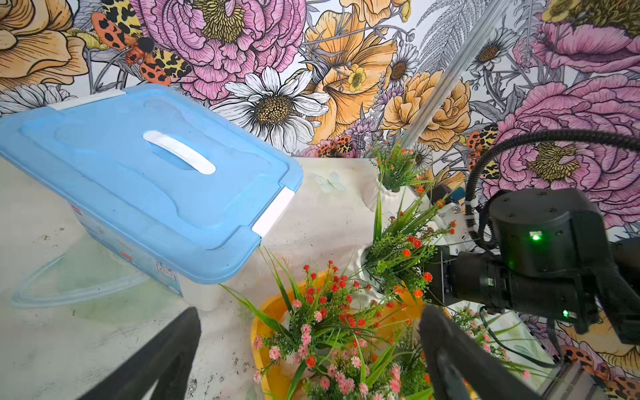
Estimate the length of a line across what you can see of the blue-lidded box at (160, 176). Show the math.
Real span ≈ 33.0 cm
Endpoints: (52, 104), (259, 243)
Apparent span = √((259 - 52)² + (243 - 104)²) = 249 px
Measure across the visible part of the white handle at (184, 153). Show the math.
Real span ≈ 11.5 cm
Endpoints: (147, 131), (214, 171)
Apparent span = √((214 - 147)² + (171 - 131)²) = 78 px
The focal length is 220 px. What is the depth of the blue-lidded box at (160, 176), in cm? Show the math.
Depth = focal length × real span / apparent span = 220 × 33.0 / 249 = 29.2 cm
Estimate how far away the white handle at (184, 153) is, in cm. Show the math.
Depth = focal length × real span / apparent span = 220 × 11.5 / 78 = 32.4 cm
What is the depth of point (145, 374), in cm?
6.3
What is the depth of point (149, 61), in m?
0.44
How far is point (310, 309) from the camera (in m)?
0.25
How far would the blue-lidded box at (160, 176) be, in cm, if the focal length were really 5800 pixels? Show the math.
Depth = focal length × real span / apparent span = 5800 × 33.0 / 249 = 768.7 cm
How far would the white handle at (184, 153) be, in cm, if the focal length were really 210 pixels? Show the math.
Depth = focal length × real span / apparent span = 210 × 11.5 / 78 = 31.0 cm
